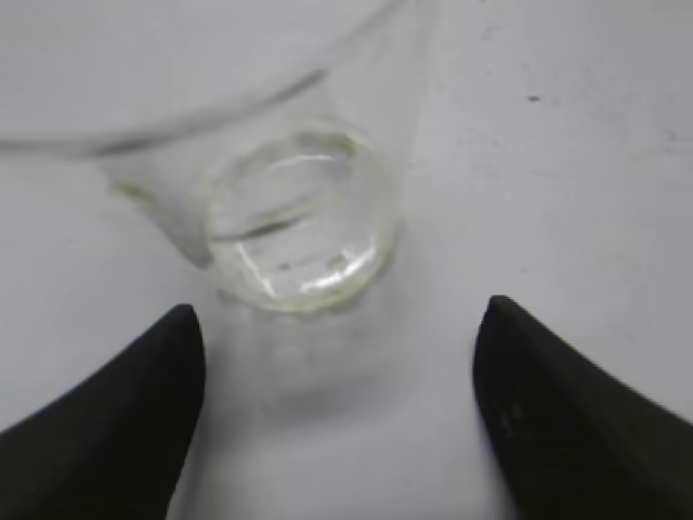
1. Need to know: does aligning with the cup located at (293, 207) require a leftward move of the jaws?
Yes
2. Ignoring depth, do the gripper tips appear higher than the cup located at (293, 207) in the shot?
No
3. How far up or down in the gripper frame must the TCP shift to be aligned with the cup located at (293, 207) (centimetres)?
2.4 cm up
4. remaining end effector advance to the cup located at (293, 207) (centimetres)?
Approximately 2.9 cm
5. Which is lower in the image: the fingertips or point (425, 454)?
Point (425, 454)
